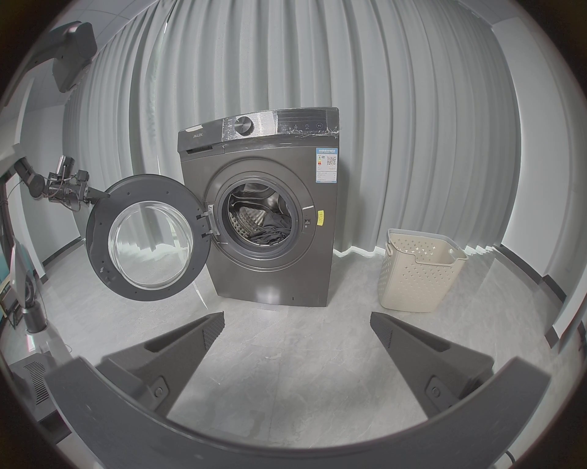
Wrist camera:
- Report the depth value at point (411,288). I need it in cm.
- 60.1 cm
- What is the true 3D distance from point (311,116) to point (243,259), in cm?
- 59.4 cm
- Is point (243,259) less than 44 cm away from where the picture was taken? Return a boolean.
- false
